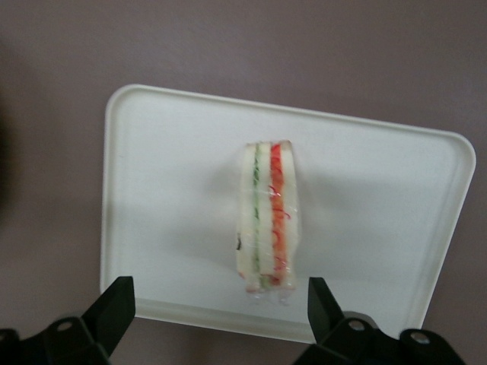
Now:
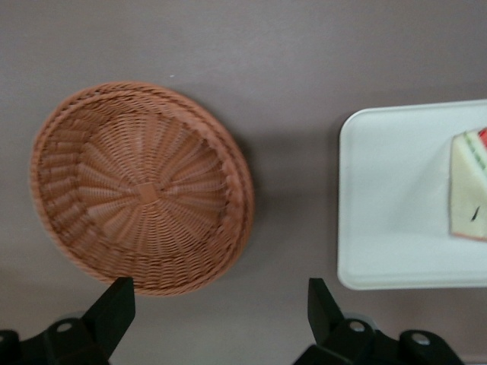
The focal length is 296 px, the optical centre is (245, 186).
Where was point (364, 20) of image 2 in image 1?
out of view
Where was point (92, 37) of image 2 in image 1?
out of view
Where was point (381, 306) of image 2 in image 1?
[159, 341]
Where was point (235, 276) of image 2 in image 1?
out of view
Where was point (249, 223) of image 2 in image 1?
out of view
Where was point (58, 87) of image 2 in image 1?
out of view
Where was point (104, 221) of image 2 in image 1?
out of view
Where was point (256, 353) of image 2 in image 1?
out of view
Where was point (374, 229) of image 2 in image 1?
[151, 241]
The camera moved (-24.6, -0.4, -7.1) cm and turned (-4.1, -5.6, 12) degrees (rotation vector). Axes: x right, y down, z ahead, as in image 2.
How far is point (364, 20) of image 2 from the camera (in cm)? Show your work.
In image 1: out of view, so can't triangulate
Depth by eye ~ 34.4 cm
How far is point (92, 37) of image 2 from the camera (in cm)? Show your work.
In image 1: out of view, so can't triangulate
Depth by eye ~ 37.2 cm
